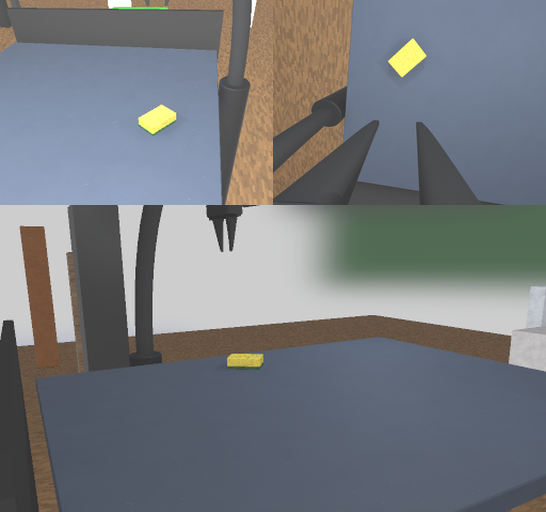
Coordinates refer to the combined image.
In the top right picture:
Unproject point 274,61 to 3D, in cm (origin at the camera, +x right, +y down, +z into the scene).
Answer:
(-97.1, -29.5, 98.8)

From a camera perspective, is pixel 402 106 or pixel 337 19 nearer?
pixel 402 106

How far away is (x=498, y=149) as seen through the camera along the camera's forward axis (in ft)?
1.581

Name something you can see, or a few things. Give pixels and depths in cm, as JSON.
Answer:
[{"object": "sponge", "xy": [407, 58], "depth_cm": 35.3}]

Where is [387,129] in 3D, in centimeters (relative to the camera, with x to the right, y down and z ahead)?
(-7.1, 8.8, 45.4)

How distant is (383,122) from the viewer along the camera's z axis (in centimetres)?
44.6

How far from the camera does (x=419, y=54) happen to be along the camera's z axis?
35.0 centimetres

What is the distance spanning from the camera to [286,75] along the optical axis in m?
1.023

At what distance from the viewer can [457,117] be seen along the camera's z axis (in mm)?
441

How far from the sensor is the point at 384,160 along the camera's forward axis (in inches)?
19.55

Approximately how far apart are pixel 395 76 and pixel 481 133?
338mm

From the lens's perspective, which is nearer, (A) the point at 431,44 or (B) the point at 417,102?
(A) the point at 431,44

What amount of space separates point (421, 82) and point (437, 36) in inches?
4.99

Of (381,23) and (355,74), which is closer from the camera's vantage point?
(381,23)

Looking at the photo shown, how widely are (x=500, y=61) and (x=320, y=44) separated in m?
1.073

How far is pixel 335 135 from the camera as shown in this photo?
46.99 inches

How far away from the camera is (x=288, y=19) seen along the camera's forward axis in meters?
0.902

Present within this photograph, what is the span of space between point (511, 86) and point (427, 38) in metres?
0.284
